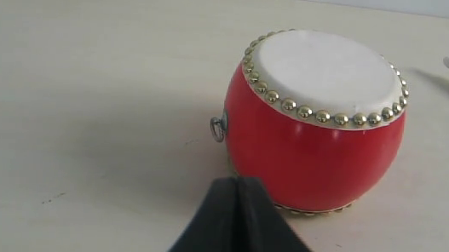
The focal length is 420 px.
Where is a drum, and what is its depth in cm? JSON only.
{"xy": [312, 122], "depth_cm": 26.8}
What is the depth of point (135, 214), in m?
0.31
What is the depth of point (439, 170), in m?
0.39
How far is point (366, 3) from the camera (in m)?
0.68
